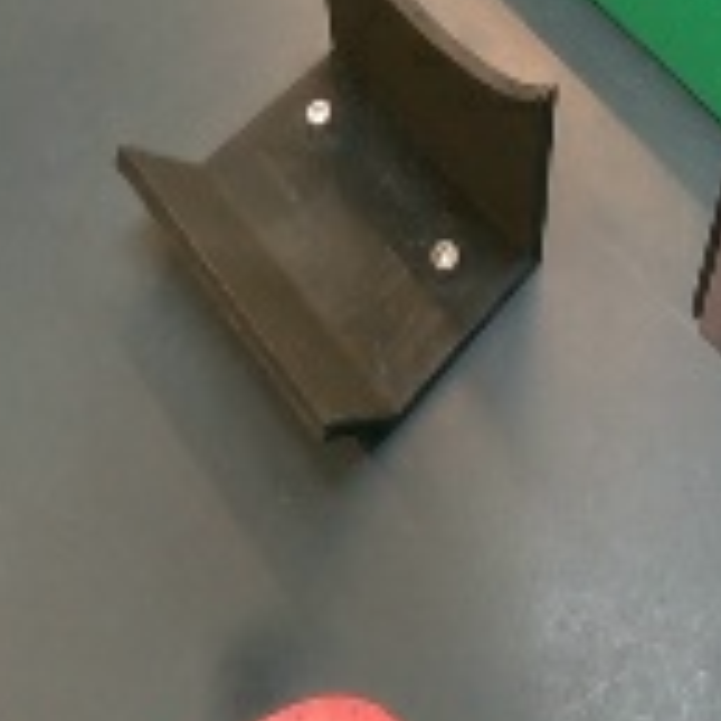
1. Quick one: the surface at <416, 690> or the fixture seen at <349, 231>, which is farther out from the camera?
The fixture seen at <349, 231>.
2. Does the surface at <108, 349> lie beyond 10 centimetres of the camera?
Yes.
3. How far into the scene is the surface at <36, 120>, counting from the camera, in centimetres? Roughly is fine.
Approx. 39 centimetres.
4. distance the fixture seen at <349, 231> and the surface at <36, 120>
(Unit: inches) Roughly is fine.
Approx. 6 inches.
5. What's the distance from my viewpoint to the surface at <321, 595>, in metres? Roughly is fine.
Approx. 0.30 metres.
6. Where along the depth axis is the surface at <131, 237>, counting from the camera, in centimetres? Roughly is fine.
Approx. 36 centimetres.
